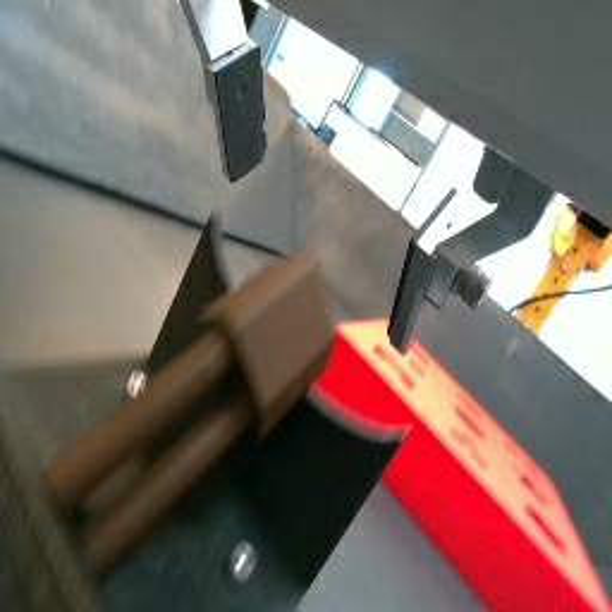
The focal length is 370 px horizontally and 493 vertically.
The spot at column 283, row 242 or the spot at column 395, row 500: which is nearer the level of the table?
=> the spot at column 395, row 500
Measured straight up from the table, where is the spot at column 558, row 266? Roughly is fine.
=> approx. 24 cm
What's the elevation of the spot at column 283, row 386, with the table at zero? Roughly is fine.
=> approx. 6 cm
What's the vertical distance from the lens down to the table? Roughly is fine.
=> approx. 11 cm
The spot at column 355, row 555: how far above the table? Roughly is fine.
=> approx. 0 cm
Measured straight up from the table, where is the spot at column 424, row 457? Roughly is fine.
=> approx. 3 cm
